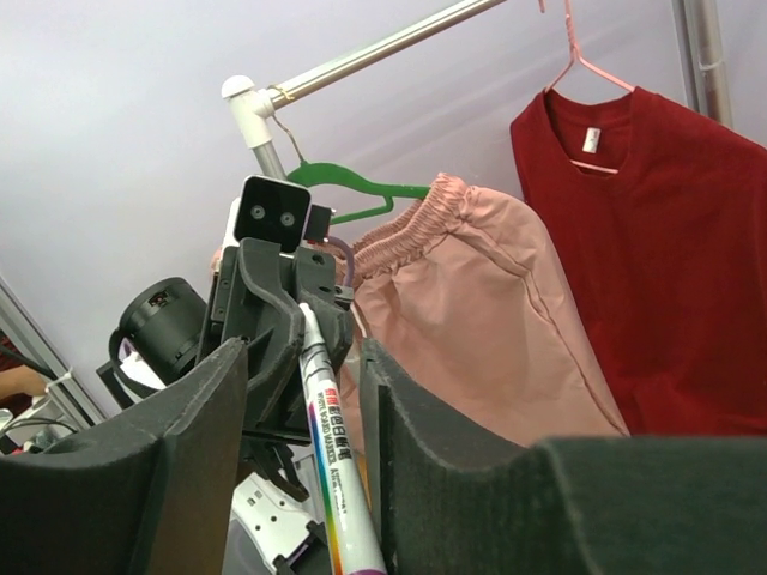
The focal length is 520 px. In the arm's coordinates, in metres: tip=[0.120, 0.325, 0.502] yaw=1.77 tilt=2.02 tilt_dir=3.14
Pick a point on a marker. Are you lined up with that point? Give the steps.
Marker: pixel (355, 550)
Going straight down, the gripper lands at: (322, 391)
Error right in the image ≈ 0.006 m
Error up in the image ≈ -0.055 m
Image right, in the arm's axes = (cos(yaw), sin(yaw)) = (cos(1.77), sin(1.77)) = (-0.198, 0.980)
Image up, in the arm's axes = (-sin(yaw), cos(yaw)) = (-0.980, -0.198)
Move = error right × image right + error up × image up = 0.006 × (-0.198, 0.980) + (-0.055) × (-0.980, -0.198) = (0.053, 0.017) m
Goal = tip + move = (0.120, 0.325) + (0.053, 0.017) = (0.173, 0.342) m
Distance to move = √(0.053² + 0.017²) = 0.056 m
Lined up (within 0.02 m)? 0.056 ≥ 0.02, so no
